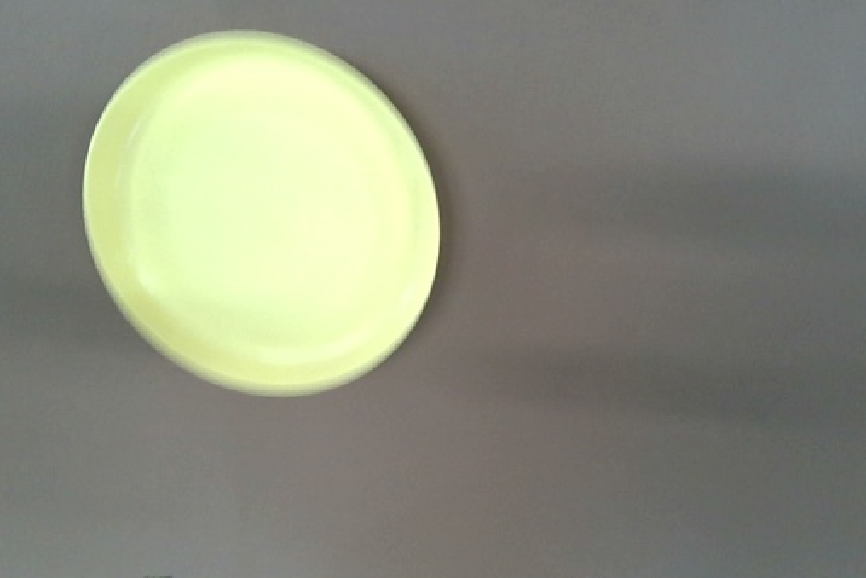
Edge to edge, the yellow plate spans 184 millimeters.
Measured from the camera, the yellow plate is 347 millimeters away.
